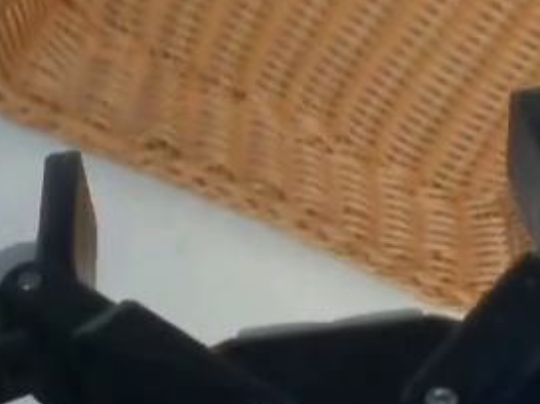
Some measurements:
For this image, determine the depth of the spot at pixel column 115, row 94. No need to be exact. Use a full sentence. The camera sees the spot at pixel column 115, row 94 at a depth of 0.53 m.
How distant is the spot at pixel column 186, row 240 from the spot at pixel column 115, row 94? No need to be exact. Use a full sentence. Measured point to point, the spot at pixel column 115, row 94 and the spot at pixel column 186, row 240 are 0.11 m apart.
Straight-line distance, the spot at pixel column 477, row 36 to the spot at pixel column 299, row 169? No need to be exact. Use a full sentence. The segment joining the spot at pixel column 477, row 36 and the spot at pixel column 299, row 169 has a length of 0.10 m.
